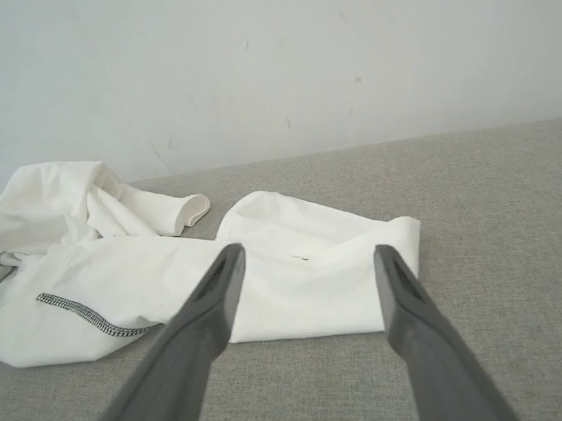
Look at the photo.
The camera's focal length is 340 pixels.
What is the depth value of the surface at (117, 151)?
A: 69.2 cm
B: 35.5 cm
A
What is the depth value of the surface at (199, 117)?
A: 39.9 cm
B: 141.8 cm
C: 92.9 cm
D: 60.8 cm
D
What is the depth value of the surface at (104, 215)?
A: 35.6 cm
B: 17.2 cm
C: 4.0 cm
D: 8.3 cm
A
